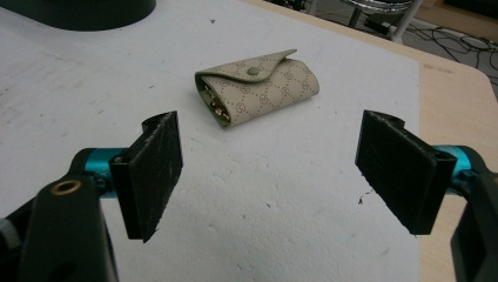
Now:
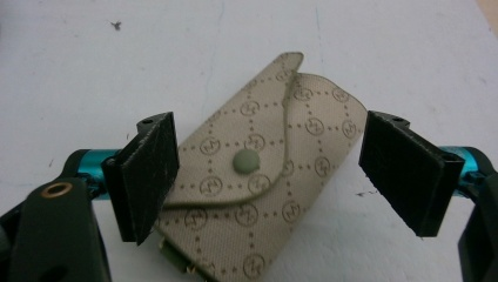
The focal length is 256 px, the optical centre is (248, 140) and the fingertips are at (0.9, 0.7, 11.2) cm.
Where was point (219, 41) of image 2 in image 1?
[262, 43]
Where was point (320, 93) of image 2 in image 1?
[297, 66]
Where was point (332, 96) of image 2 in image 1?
[302, 70]
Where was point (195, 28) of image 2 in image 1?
[252, 34]
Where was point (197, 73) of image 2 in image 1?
[245, 52]
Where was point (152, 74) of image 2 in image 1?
[222, 46]
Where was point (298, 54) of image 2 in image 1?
[294, 49]
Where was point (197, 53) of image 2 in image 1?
[248, 44]
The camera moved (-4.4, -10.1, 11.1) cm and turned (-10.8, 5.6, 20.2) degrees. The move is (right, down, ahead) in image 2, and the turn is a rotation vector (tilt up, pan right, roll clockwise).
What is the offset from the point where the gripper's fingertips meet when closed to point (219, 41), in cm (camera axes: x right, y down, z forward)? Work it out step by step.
Same point in image 1: (262, 43)
Lens distortion: small
Corrected for the turn = (262, 43) rotated by (10.8, -5.6, -20.2) degrees = (191, -11)
Shift in y = -11 - 41 = -52 px
Pixels from centre = -11 - 140 = -151 px
Depth = (focal length * move down - pixels from centre * move ahead) / shift = (256 * (-10.1) - (-151) * 11.1) / (-52) = (-2585.6 - (-1676.1)) / (-52) = -909.5 / (-52) = 17.5 cm
Right of the camera = (x - centre x) * depth / focal length = (219 - 248) * 17.5 / 256 = -2.0 cm
Down from the camera = (y - centre y) * depth / focal length = (41 - 140) * 17.5 / 256 = -6.8 cm
From the fingertips = (right, down, depth) - fingertips = (-2.0, -6.8, 17.5) - (0.9, 0.7, 11.2) = (-2.9, -7.5, 6.3) cm
Would closing now pinch that exact spot? no
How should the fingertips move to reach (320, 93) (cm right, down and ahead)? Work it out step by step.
Same point in image 1: (297, 66)
Lens distortion: small
Corrected for the turn = (297, 66) rotated by (10.8, -5.6, -20.2) degrees = (236, 3)
Shift in y = 3 - 93 = -90 px
Pixels from centre = 3 - 140 = -137 px
Depth = (focal length * move down - pixels from centre * move ahead) / shift = (256 * (-10.1) - (-137) * 11.1) / (-90) = (-2585.6 - (-1520.7)) / (-90) = -1064.9 / (-90) = 11.8 cm
Right of the camera = (x - centre x) * depth / focal length = (320 - 248) * 11.8 / 256 = 3.3 cm
Down from the camera = (y - centre y) * depth / focal length = (93 - 140) * 11.8 / 256 = -2.2 cm
From the fingertips = (right, down, depth) - fingertips = (3.3, -2.2, 11.8) - (0.9, 0.7, 11.2) = (2.4, -2.9, 0.6) cm
Would closing now pinch that exact spot? no
